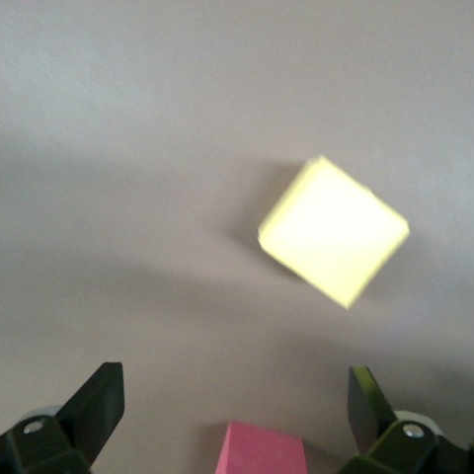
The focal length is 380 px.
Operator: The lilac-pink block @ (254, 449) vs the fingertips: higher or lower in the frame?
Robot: Lower.
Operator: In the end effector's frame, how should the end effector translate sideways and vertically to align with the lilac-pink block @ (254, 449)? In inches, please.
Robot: Right: 0.2in, down: 3.8in.
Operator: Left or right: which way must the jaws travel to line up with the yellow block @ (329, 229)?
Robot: Right.
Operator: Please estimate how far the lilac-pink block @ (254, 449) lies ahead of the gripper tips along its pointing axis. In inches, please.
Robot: About 3.9in.
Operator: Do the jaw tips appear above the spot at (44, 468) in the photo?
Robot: Yes.
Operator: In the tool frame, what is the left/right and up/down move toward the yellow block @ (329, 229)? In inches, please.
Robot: Right: 1.9in, up: 2.5in.
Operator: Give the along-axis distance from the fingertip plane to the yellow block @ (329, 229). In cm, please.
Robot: About 5.7cm.
